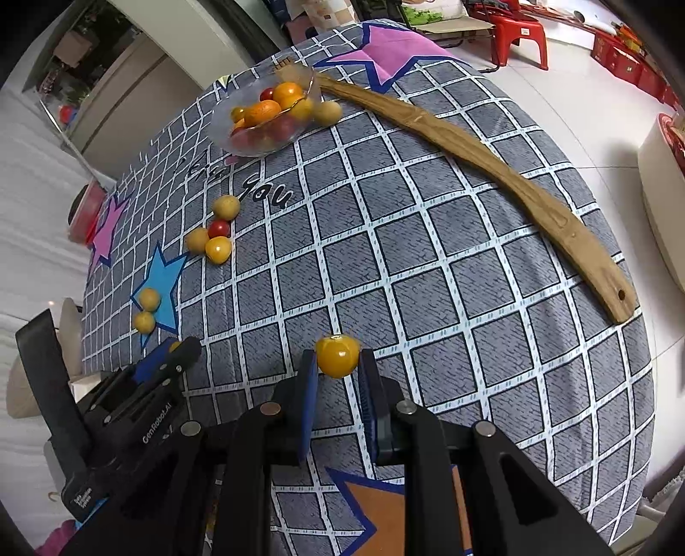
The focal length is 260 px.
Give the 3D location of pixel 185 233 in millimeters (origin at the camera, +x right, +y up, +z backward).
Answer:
(-168, 65, -254)

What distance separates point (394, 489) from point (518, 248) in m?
0.173

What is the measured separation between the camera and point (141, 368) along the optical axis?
171 mm

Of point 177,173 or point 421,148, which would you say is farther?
point 177,173

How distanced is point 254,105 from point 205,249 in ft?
0.472

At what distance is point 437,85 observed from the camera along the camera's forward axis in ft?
0.608

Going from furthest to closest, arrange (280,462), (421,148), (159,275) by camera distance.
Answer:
1. (159,275)
2. (421,148)
3. (280,462)

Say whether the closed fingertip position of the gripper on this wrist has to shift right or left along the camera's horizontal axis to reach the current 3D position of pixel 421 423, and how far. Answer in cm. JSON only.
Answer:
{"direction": "right", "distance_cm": 2.3}

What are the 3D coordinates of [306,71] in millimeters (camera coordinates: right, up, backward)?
(-30, 224, -197)

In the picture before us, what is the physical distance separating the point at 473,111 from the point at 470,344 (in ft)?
0.641

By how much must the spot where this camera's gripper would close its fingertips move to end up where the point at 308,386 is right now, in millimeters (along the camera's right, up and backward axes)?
(-11, 4, 43)

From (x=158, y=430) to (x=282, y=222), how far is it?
17.6 cm

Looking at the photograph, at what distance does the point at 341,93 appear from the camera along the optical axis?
0.218 m

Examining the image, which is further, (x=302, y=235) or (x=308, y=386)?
(x=302, y=235)

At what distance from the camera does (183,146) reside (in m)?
0.325

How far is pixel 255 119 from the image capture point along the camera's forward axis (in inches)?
7.61

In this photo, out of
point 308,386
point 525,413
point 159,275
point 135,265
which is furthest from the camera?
point 135,265

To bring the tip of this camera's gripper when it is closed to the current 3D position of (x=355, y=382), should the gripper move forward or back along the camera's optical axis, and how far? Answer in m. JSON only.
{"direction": "forward", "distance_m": 0.028}

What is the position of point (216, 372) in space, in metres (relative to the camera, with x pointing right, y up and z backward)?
(-0.098, -0.066, -0.193)

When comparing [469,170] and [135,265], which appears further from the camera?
[135,265]

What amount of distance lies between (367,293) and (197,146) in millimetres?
336

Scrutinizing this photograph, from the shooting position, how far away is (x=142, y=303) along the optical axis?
224mm

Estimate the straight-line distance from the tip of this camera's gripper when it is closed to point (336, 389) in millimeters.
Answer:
40

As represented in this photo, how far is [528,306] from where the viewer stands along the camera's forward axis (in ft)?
0.424

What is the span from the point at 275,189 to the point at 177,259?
0.447 feet

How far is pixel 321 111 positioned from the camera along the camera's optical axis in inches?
7.94

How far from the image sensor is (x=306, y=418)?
7.3 cm
